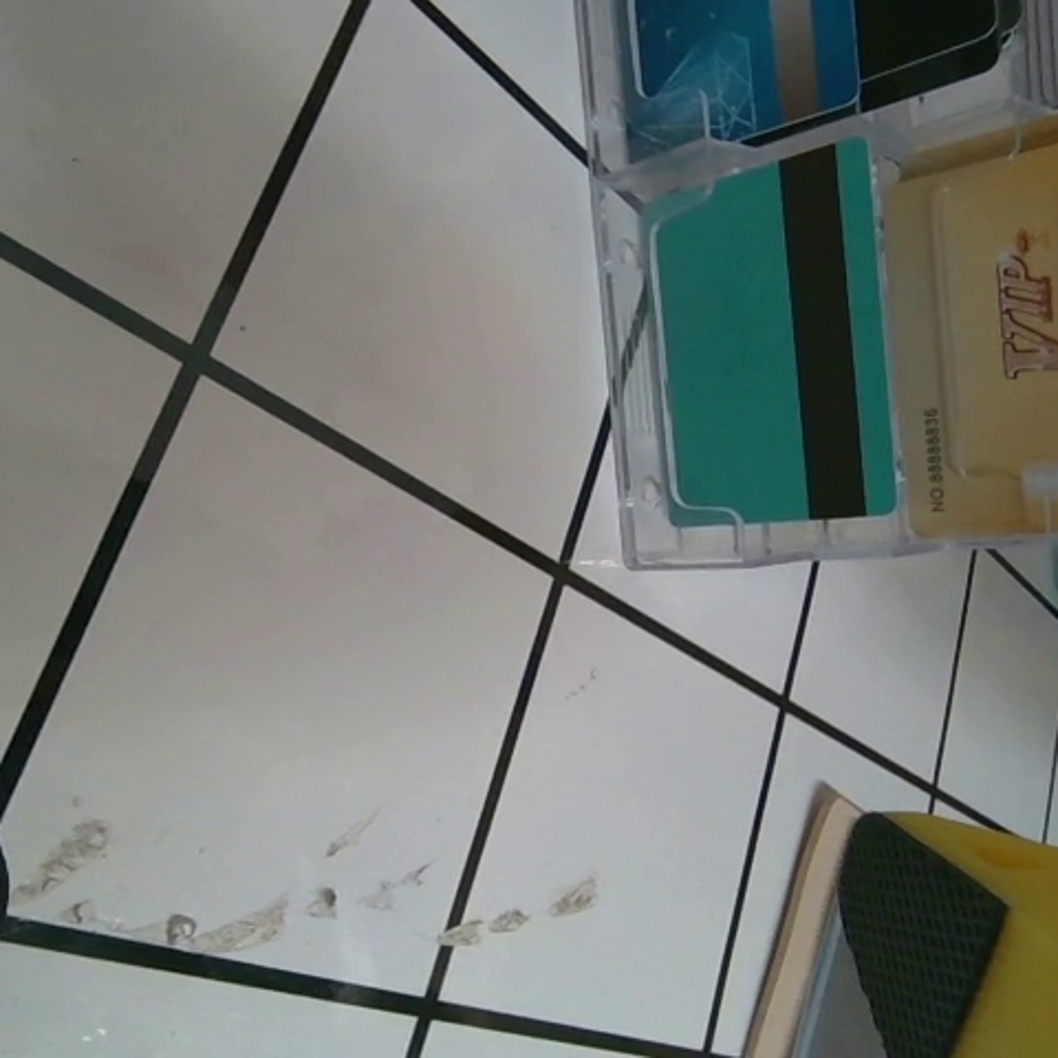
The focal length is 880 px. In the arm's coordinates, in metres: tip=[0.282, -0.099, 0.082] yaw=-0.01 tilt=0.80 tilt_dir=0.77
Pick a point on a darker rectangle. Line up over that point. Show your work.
Darker rectangle: at (814, 221)
Spot straight below the gripper: (171, 749)
Offset right in the image ≈ 0.132 m
Offset up in the image ≈ 0.113 m
Image right, in the arm's axes = (cos(yaw), sin(yaw)) = (cos(-0.01), sin(-0.01)) = (1.000, -0.010)
Image up, in the arm's axes = (-sin(yaw), cos(yaw)) = (0.010, 1.000)
Move = offset right × image right + offset up × image up = 0.132 × (1.000, -0.010) + 0.113 × (0.010, 1.000) = (0.133, 0.112) m
New position = tip + move = (0.282, -0.099) + (0.133, 0.112) = (0.415, 0.013) m
Length of the move = √(0.133² + 0.112²) = 0.174 m
Lined up to begin with (within 0.02 m)? 0.174 ≥ 0.02, so no
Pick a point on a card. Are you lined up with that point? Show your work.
Card: at (774, 384)
Spot straight below the gripper: (171, 749)
Offset right in the image ≈ 0.132 m
Offset up in the image ≈ 0.077 m
Image right, in the arm's axes = (cos(yaw), sin(yaw)) = (cos(-0.01), sin(-0.01)) = (1.000, -0.010)
Image up, in the arm's axes = (-sin(yaw), cos(yaw)) = (0.010, 1.000)
Move = offset right × image right + offset up × image up = 0.132 × (1.000, -0.010) + 0.077 × (0.010, 1.000) = (0.133, 0.076) m
New position = tip + move = (0.282, -0.099) + (0.133, 0.076) = (0.415, -0.023) m
Length of the move = √(0.133² + 0.076²) = 0.153 m
Lined up (within 0.02 m)? 0.153 ≥ 0.02, so no
